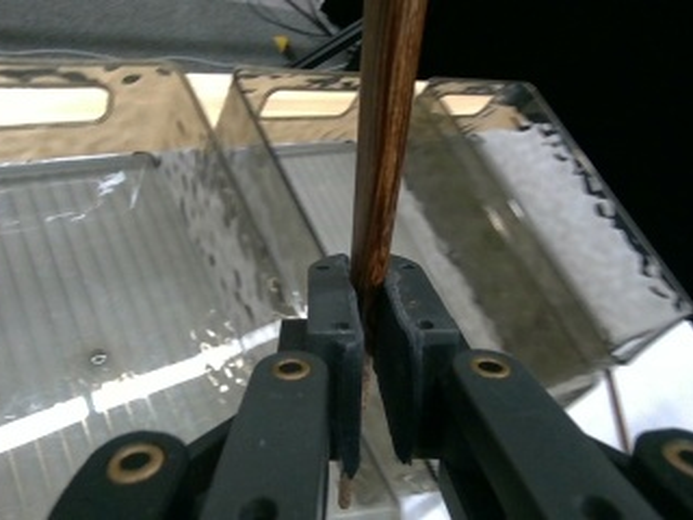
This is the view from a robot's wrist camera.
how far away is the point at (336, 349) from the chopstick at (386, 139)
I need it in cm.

3.5

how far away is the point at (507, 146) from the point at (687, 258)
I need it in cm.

34.1

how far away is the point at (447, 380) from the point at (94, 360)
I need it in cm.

22.0

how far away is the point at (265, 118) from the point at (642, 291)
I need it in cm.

36.7

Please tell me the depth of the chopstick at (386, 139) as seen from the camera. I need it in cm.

7.5

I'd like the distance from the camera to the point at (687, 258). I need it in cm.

65.5

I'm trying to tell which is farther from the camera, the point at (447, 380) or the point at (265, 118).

point at (265, 118)

